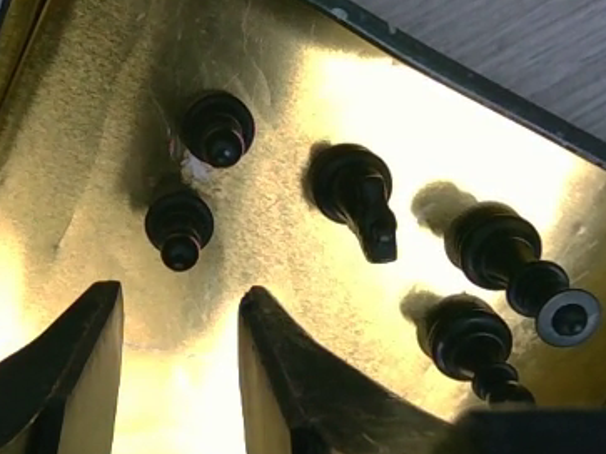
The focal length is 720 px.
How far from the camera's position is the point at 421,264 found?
18.2 centimetres

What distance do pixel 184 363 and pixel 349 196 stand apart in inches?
2.46

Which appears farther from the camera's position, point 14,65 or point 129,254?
point 129,254

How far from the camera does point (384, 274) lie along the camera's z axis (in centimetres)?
18.2

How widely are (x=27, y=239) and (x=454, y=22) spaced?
10.9cm

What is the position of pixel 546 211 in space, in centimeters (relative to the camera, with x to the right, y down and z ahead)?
(5.7, -0.4, 18.1)

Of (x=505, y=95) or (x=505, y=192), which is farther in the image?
(x=505, y=192)

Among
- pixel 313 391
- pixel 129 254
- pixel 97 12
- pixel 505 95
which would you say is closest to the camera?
pixel 313 391

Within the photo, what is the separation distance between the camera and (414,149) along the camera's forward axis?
6.73 inches

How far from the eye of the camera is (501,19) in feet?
0.547

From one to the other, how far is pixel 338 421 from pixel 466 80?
6.0cm

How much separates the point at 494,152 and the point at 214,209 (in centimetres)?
6.6

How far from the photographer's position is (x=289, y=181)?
0.554 ft

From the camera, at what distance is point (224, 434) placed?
0.627ft

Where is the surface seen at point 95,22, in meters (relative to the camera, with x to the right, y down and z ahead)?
(-0.044, -0.044, 0.149)

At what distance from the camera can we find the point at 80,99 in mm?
154

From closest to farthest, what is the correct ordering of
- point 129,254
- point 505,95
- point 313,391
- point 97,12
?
point 313,391 → point 505,95 → point 97,12 → point 129,254

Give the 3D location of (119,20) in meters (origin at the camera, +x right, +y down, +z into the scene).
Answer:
(-0.039, -0.044, 0.149)

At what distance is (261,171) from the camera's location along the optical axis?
0.548 feet

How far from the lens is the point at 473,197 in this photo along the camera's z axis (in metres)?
0.178

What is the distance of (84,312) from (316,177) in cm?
6.8

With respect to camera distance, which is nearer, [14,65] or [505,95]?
[505,95]
